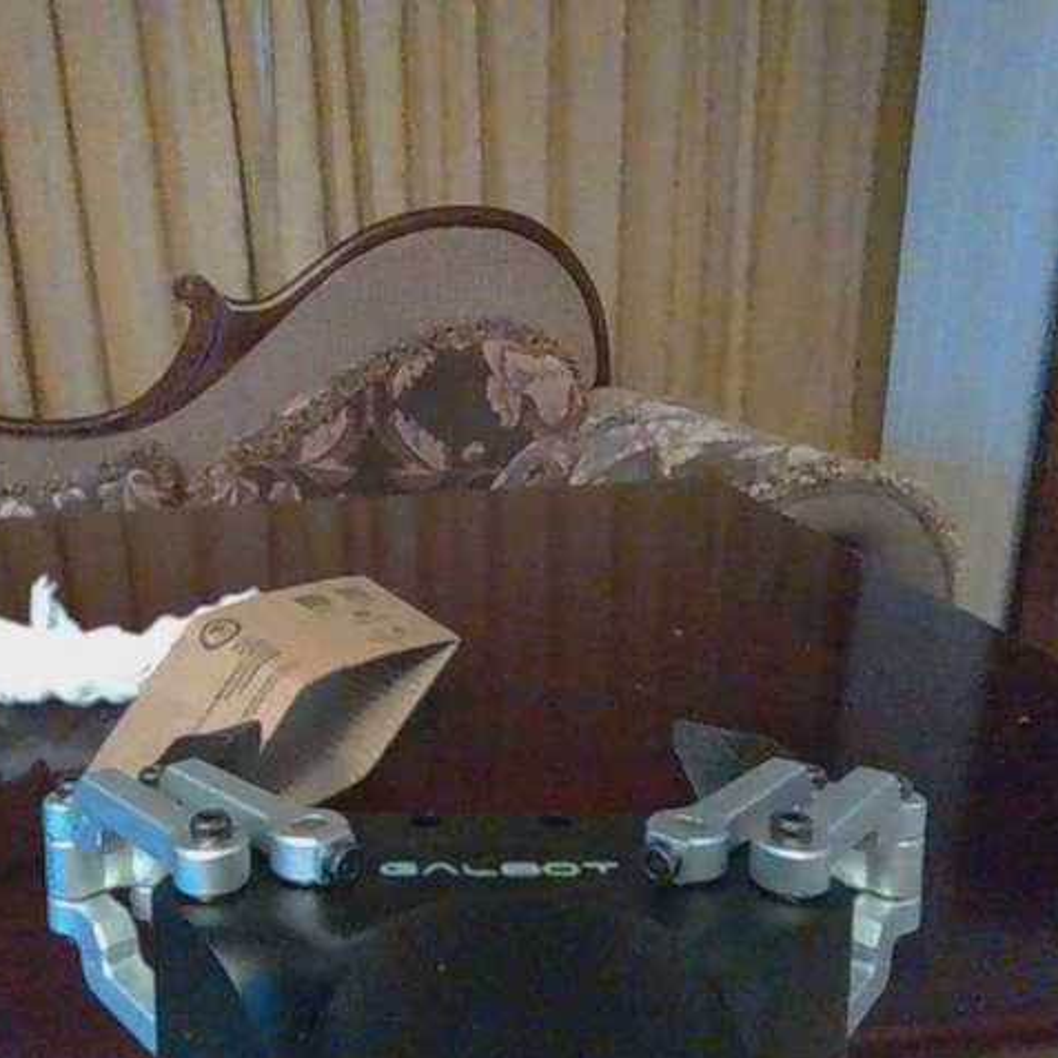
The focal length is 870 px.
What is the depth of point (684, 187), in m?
2.212
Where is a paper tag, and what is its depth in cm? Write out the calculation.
Position in the image: (327, 664)
Edge pixels: (183, 636), (370, 768)
Size in the image = √((370 - 183)² + (768 - 636)²) = 229 px
True size ≈ 6.9 cm
Depth = focal length · true size / size in the image = 870 · 6.9 / 229 = 26.2 cm
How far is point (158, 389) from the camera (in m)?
1.701
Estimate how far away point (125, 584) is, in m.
0.446
